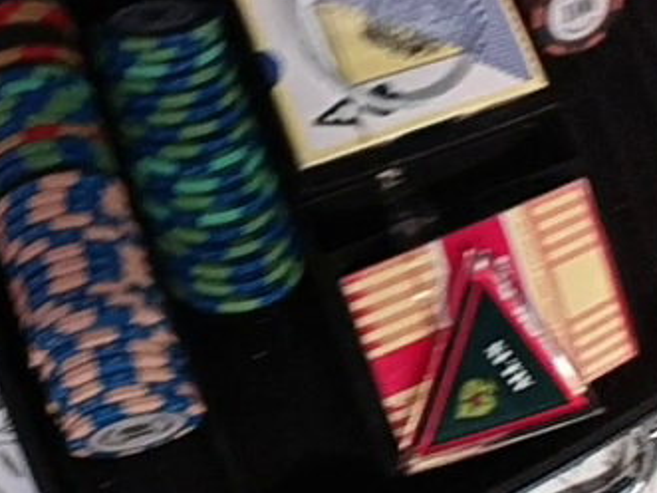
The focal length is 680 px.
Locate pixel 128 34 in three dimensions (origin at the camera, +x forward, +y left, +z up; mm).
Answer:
(176, 55, 59)

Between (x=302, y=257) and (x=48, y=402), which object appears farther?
(x=302, y=257)

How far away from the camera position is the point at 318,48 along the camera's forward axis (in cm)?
19.7

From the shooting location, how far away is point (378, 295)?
7.82 inches

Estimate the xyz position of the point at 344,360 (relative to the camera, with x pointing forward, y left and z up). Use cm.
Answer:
(19.8, -0.5, -3.4)

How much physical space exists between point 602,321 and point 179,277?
0.456 ft

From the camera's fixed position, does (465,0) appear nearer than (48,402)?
No

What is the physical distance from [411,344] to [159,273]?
3.01 inches

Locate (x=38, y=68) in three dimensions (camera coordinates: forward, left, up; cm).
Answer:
(16.4, 7.7, 4.7)

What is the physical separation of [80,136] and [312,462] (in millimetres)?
115

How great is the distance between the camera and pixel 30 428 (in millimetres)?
167

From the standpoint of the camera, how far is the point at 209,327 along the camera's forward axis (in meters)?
0.190

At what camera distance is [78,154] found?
0.549 ft

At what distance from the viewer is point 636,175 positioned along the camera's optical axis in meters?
0.242

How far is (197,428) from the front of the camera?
19.3cm

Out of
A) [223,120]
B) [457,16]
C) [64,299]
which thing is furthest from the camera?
[457,16]

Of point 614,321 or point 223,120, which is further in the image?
point 614,321

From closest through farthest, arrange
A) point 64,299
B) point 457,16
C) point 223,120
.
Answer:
point 64,299 → point 223,120 → point 457,16

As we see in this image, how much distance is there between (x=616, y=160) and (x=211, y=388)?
0.561 feet

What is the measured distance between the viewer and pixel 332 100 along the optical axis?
0.200 m

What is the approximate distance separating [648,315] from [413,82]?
0.410 feet

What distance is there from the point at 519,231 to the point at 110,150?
127 millimetres

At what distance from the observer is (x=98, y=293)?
165 mm
